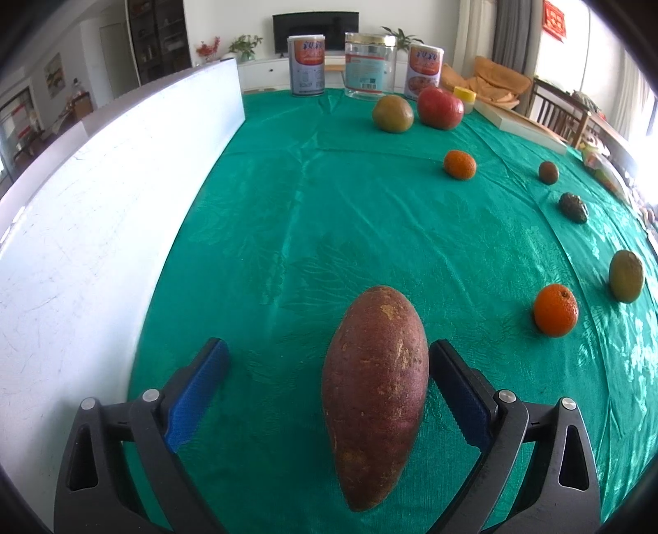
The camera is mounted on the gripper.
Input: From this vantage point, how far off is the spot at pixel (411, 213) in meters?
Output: 0.173 meters
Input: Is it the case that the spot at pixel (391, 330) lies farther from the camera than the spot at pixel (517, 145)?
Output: no
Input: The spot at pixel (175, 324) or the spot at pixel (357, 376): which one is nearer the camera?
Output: the spot at pixel (357, 376)
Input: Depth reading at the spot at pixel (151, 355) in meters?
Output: 0.109 meters
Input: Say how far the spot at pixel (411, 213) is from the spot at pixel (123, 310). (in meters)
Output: 0.193 meters
